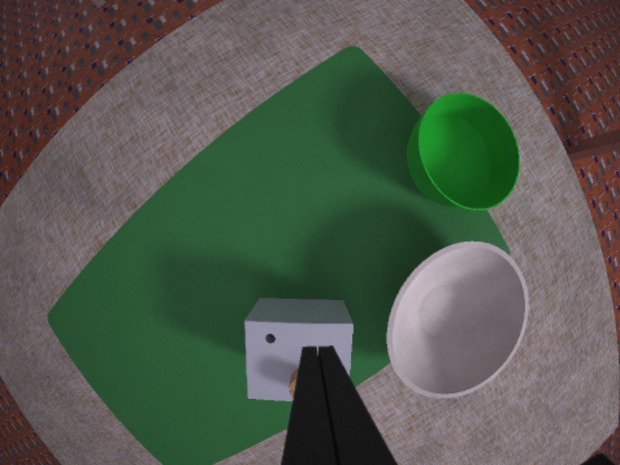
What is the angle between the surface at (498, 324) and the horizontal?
roughly 51 degrees
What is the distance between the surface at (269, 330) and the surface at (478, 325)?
roughly 21.5 centimeters
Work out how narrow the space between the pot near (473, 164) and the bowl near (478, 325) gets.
roughly 2.7 centimeters
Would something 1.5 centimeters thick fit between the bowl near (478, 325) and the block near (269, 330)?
yes
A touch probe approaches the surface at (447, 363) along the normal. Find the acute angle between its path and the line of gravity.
roughly 47 degrees
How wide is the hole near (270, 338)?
roughly 0.8 centimeters
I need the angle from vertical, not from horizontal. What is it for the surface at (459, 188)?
roughly 90 degrees
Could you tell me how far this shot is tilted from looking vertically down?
roughly 1 degree
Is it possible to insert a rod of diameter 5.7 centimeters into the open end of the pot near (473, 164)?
yes
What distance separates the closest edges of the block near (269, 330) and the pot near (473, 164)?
roughly 12.5 centimeters
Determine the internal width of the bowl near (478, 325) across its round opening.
roughly 13.9 centimeters
